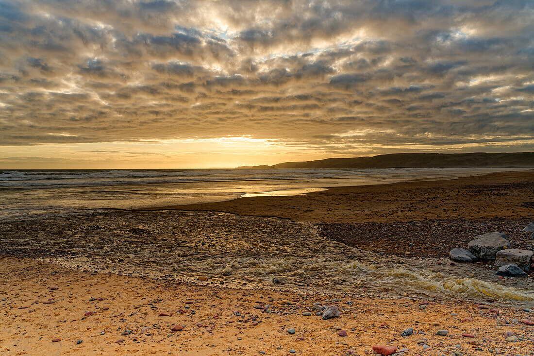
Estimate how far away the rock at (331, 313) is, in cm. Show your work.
Endpoints: (321, 316), (339, 311)
Physical size ≈ 31.2 cm
Size in pixels = √((339 - 321)² + (316 - 311)²) = 19 px
Focal length ≈ 300 px
Depth = focal length · physical size / size in pixels = 300 · 31.2 / 19 = 492.6 cm
